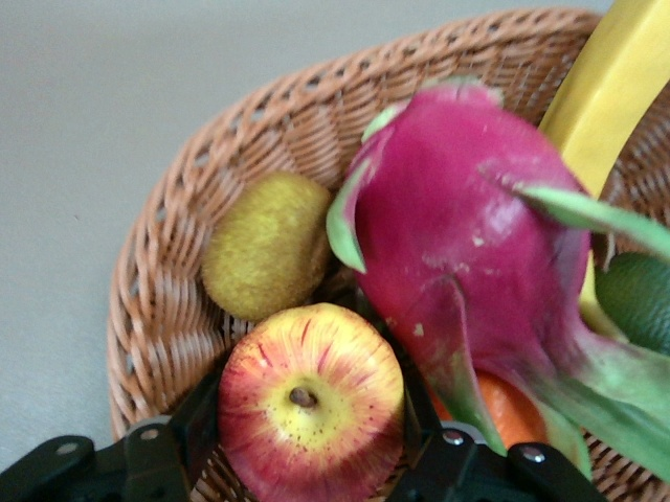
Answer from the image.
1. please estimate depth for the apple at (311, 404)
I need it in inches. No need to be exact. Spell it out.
five inches
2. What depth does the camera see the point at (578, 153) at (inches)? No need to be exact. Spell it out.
eight inches
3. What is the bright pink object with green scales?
A dragon fruit.
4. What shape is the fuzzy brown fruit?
It is oval, like an egg.
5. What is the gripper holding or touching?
The gripper's jaws are around a red and yellow apple.
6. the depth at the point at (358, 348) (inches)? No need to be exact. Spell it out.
five inches
